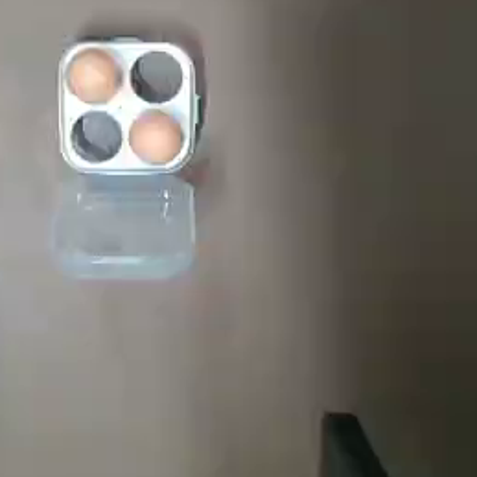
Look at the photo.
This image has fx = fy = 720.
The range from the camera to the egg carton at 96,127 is 56 cm.
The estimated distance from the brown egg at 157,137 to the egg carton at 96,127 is 5 cm.
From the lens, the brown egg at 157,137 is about 54 cm away.
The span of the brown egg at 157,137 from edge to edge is 4 cm.
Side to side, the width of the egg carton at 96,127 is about 11 cm.
